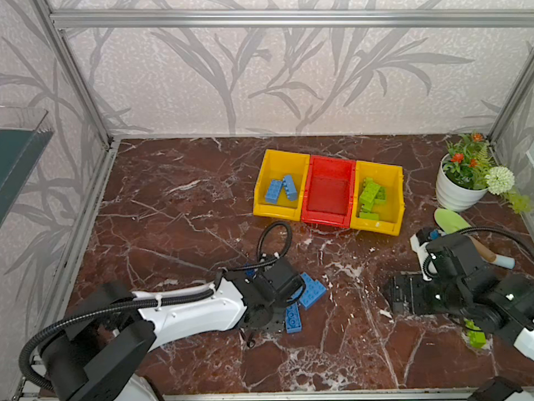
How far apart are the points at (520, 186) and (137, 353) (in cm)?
111.3
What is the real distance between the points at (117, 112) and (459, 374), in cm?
108.5
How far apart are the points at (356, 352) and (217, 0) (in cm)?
83.4
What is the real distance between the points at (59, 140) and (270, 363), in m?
0.75
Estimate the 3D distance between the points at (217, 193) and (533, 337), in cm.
78.5
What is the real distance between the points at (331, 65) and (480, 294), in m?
0.70
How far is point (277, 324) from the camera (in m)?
0.79
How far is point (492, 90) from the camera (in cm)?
115.5
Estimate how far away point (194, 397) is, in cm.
80.3
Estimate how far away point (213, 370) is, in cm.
82.0
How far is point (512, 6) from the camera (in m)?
0.96
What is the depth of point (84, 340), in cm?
45.8
